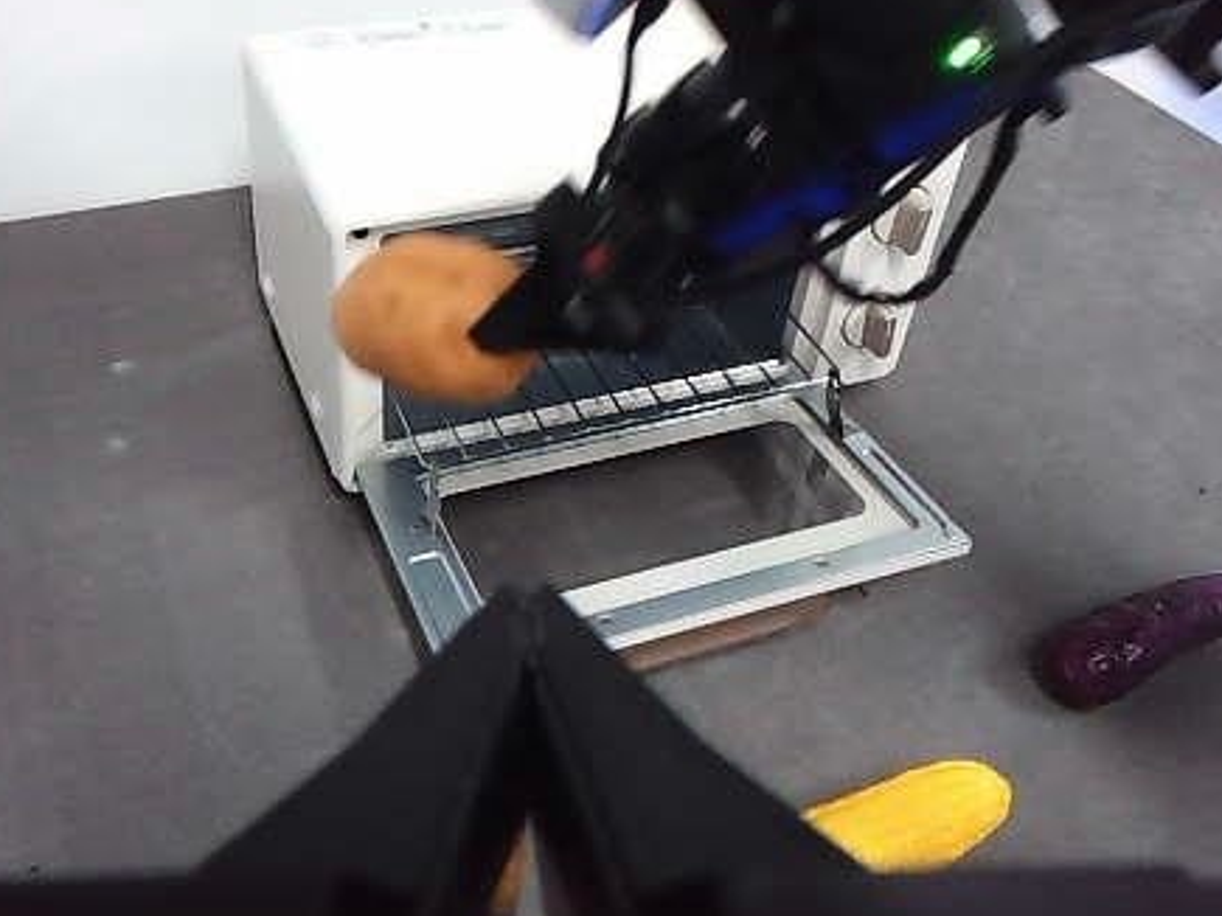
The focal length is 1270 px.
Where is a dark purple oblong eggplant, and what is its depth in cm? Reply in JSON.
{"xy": [1099, 656], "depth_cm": 62.9}
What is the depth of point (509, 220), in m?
0.618
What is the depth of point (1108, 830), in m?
0.591
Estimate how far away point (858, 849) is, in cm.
53.1
